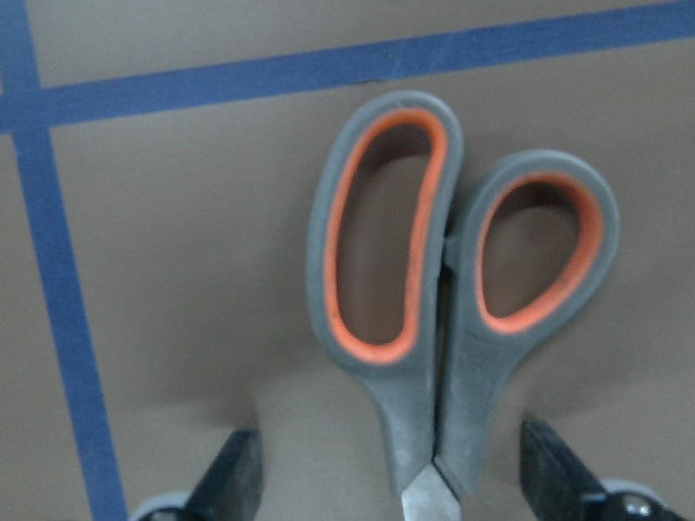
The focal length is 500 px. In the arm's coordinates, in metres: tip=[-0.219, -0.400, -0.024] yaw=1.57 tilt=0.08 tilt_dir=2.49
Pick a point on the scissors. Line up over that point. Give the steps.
Scissors: pixel (456, 305)
Where the gripper would land: (387, 443)
Gap right in the picture ~ 0.016 m
Gap up in the picture ~ 0.047 m
Picture right, in the arm's axes = (cos(yaw), sin(yaw)) = (cos(1.57), sin(1.57)) = (0.001, 1.000)
Picture up, in the arm's axes = (-sin(yaw), cos(yaw)) = (-1.000, 0.001)
Move = gap right * picture right + gap up * picture up = 0.016 * (0.001, 1.000) + 0.047 * (-1.000, 0.001) = (-0.047, 0.016) m
New position = tip + move = (-0.219, -0.400) + (-0.047, 0.016) = (-0.266, -0.384) m
Length of the move = sqrt((-0.047)**2 + 0.016**2) = 0.050 m
Lined up to begin with (within 0.02 m)? 0.050 >= 0.02, so no
